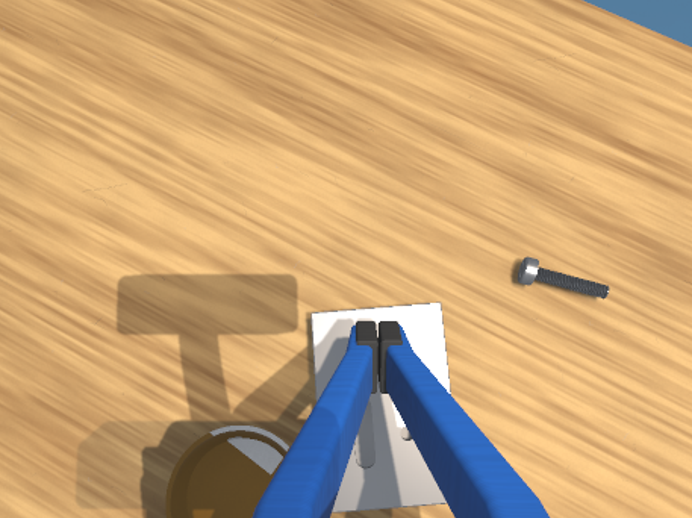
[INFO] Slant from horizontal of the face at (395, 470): 0 degrees
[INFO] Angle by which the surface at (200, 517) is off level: 0 degrees
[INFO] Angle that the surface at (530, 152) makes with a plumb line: 90 degrees
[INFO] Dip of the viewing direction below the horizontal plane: 76 degrees
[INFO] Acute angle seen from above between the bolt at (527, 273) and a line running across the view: 16 degrees
